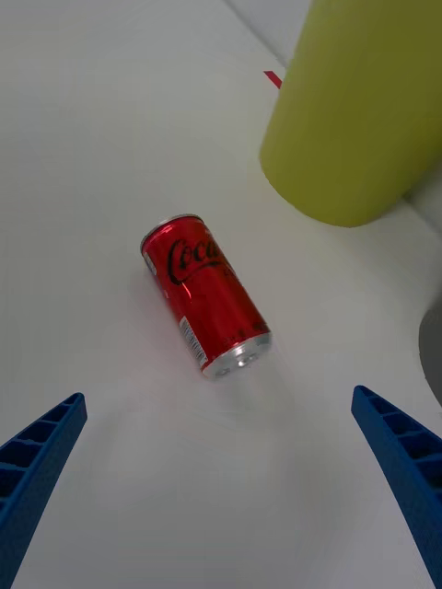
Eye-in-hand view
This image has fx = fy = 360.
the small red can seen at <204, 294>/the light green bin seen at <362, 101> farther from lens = light green bin
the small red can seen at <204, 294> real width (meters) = 0.049
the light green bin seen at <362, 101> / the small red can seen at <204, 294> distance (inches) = 7.5
